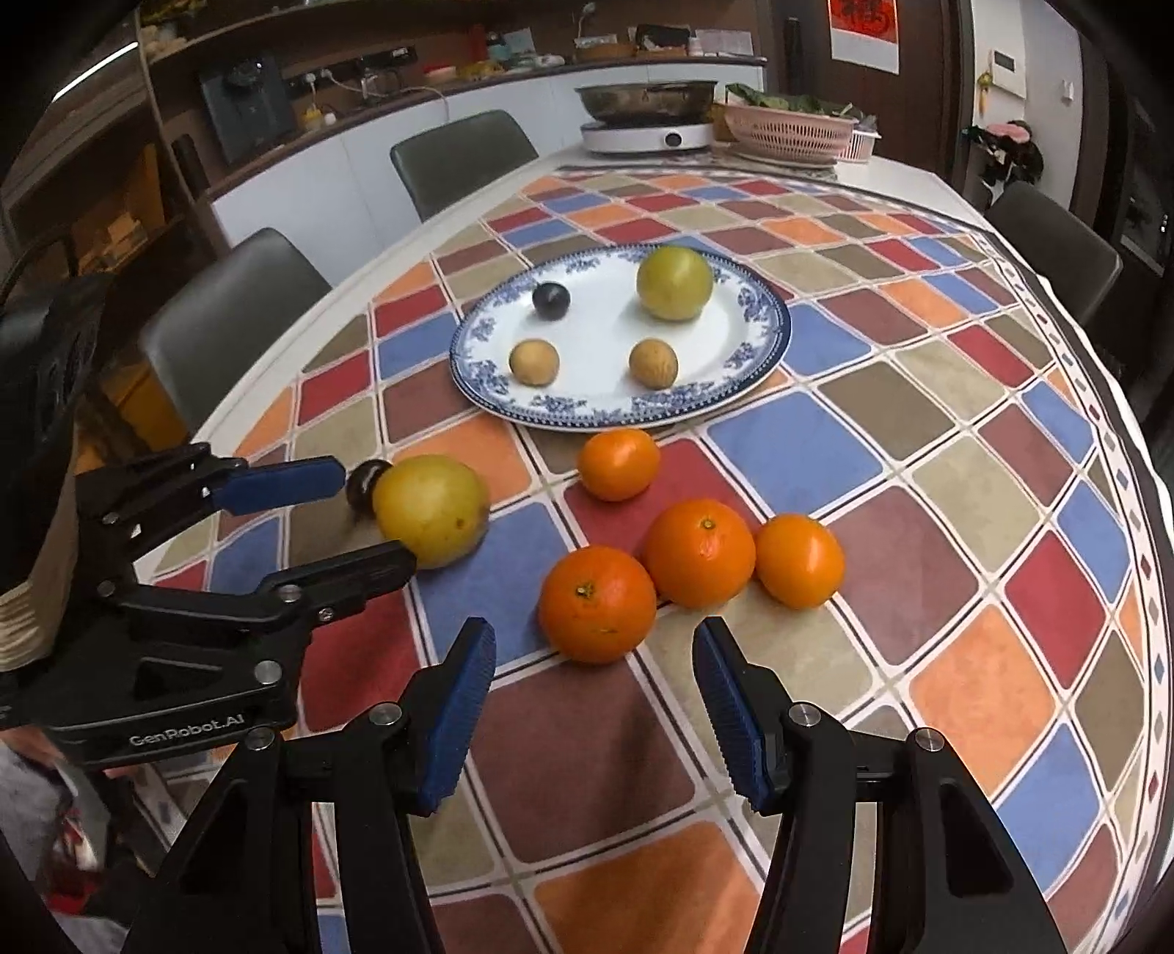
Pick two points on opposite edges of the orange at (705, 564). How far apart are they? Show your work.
Actual span: about 3.8 cm
Edges: (675, 504), (724, 601)
Span in the image = sqrt((724 - 675)^2 + (601 - 504)^2) = 109 px
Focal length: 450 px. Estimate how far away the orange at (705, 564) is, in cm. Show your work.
Distance = focal length * actual span / span in the image = 450 * 3.8 / 109 = 15.7 cm
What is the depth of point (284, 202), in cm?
65.1
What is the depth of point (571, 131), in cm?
147.8
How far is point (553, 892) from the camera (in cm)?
11.0
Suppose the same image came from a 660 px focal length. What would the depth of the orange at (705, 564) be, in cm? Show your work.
Distance = focal length * actual span / span in the image = 660 * 3.8 / 109 = 23.0 cm
